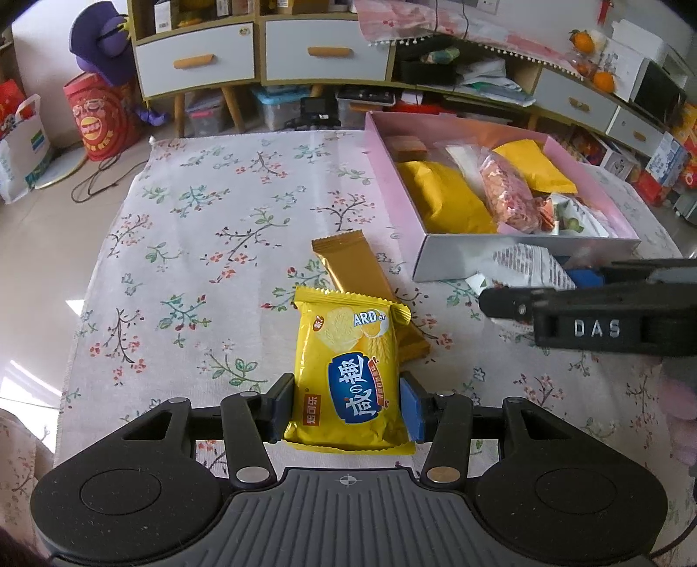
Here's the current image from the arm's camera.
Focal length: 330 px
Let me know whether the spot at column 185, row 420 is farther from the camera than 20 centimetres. no
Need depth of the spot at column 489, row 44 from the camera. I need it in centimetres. 71.5 centimetres
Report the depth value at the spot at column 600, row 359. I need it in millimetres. 197 millimetres
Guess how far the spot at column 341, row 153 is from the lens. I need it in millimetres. 320 millimetres
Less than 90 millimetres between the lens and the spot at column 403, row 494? yes
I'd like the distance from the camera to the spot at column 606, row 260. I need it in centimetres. 23.9 centimetres
